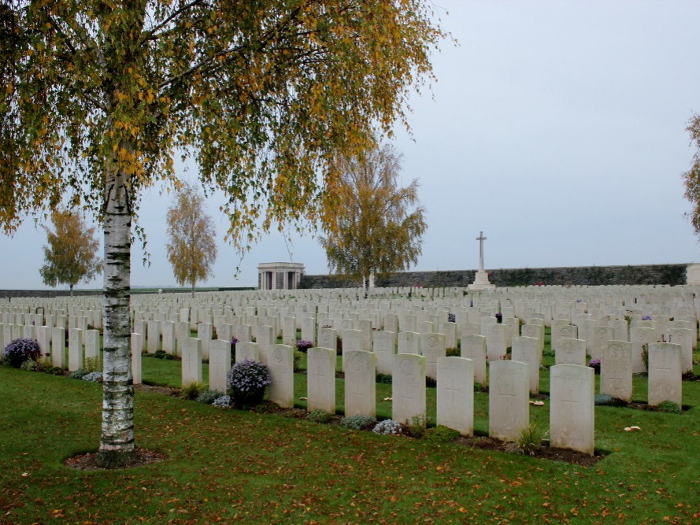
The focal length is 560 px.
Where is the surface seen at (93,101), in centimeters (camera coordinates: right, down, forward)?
(-283, -177, 612)

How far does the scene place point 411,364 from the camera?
741 centimetres

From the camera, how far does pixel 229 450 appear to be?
6.61m

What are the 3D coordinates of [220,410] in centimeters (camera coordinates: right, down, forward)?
(-201, 231, 865)

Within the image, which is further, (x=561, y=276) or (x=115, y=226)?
(x=561, y=276)

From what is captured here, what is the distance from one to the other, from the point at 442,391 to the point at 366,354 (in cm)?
122

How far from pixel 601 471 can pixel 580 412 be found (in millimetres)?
771

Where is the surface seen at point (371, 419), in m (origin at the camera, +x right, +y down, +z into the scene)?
(0.29, 2.15, 7.64)

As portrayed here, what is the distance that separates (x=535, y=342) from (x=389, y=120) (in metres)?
4.35

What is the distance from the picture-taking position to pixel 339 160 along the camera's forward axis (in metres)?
7.71

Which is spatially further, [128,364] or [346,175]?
[346,175]

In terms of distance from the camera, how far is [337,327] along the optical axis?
14.4m

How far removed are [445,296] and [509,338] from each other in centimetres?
2021

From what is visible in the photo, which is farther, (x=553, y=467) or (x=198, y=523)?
(x=553, y=467)

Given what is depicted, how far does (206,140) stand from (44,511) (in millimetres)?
4045

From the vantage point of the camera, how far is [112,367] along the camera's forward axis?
619 centimetres

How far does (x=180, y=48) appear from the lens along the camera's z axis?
21.1ft

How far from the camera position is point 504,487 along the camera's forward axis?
5.31 meters

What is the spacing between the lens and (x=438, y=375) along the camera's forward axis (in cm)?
725

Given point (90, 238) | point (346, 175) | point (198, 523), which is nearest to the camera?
point (198, 523)

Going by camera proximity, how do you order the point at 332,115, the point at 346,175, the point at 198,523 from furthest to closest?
the point at 346,175
the point at 332,115
the point at 198,523

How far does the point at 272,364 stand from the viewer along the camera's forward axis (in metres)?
8.81

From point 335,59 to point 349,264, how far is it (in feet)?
82.2
